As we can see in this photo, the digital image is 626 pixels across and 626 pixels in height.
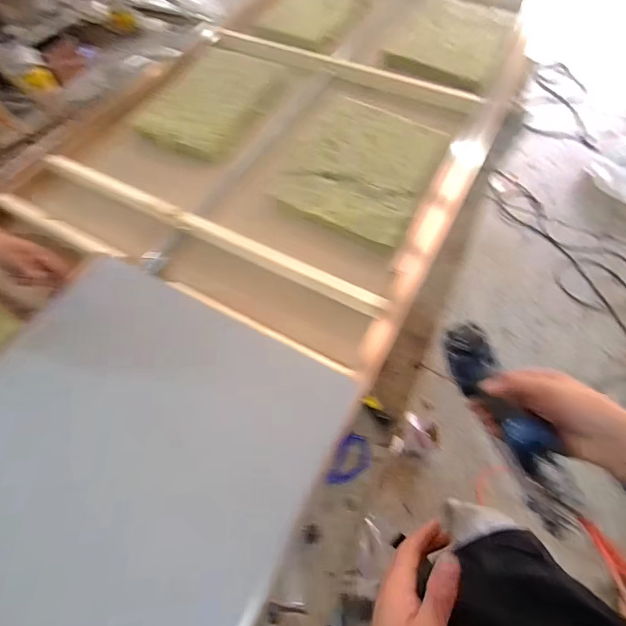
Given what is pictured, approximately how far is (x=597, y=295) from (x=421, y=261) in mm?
1858

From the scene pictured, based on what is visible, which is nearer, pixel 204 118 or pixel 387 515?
pixel 204 118

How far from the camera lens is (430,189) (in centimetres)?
80.8

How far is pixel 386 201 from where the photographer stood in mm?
796

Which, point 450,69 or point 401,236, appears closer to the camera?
point 401,236

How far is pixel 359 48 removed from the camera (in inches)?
46.65

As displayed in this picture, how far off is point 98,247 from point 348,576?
31.66 inches

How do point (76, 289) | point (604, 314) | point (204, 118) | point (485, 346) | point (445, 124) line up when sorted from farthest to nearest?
point (604, 314), point (204, 118), point (445, 124), point (76, 289), point (485, 346)

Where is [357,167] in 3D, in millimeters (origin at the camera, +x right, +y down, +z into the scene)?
(114, -370, 883)

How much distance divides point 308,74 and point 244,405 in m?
1.047

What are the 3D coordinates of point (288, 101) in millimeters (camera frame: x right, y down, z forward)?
(-74, -646, 1056)

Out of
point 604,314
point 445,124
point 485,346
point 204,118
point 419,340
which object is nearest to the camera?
point 485,346

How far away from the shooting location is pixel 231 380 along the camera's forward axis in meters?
0.666

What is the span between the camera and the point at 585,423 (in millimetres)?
348

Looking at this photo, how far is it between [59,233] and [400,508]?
56.53 inches

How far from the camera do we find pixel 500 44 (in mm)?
1169

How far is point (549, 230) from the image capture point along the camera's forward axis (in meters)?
2.266

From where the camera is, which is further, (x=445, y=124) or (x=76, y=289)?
(x=445, y=124)

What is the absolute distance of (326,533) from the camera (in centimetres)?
60.3

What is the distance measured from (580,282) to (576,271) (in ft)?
0.228

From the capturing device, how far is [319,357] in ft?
2.006

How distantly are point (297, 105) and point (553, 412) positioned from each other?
1033mm

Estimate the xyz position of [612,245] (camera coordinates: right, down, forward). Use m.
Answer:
(1.871, -0.419, 2.173)
